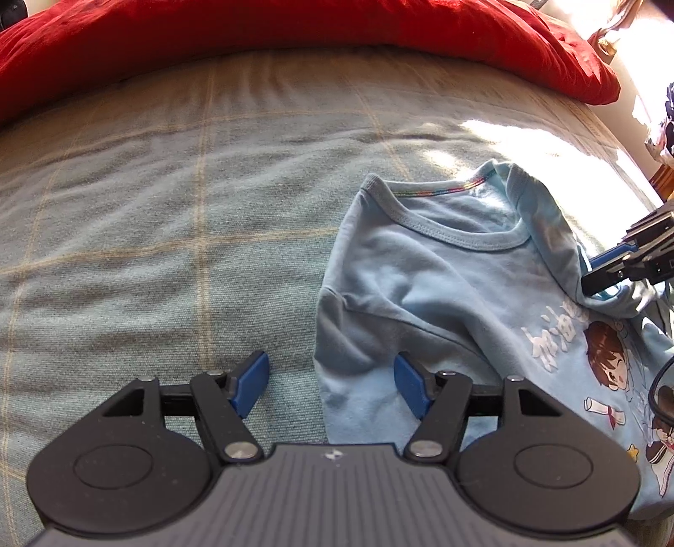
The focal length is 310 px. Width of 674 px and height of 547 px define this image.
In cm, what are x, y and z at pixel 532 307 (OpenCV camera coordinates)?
(13.7, 1.6, 18.7)

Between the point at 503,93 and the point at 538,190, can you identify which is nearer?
the point at 538,190

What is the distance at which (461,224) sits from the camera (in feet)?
0.694

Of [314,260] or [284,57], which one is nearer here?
[314,260]

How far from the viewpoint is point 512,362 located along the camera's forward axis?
14.0 centimetres

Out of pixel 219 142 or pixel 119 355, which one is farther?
pixel 219 142

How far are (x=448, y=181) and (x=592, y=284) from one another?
0.143 meters

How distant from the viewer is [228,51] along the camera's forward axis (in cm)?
31.3

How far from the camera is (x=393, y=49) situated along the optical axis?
0.376 metres

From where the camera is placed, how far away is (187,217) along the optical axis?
19.1 cm

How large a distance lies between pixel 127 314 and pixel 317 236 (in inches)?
4.97

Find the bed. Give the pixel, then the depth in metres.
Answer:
(168, 219), 0.188 metres

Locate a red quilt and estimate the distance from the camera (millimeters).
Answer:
(294, 30), 308 millimeters

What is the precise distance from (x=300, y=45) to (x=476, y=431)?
1.527 ft

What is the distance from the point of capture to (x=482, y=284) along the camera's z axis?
0.624 ft

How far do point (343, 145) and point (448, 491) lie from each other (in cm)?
24.8

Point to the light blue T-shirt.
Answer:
(426,269)

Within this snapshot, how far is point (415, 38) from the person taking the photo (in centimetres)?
34.7

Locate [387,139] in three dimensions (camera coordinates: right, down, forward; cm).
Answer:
(4.7, -12.9, 25.5)

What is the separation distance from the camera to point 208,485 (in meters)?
0.050
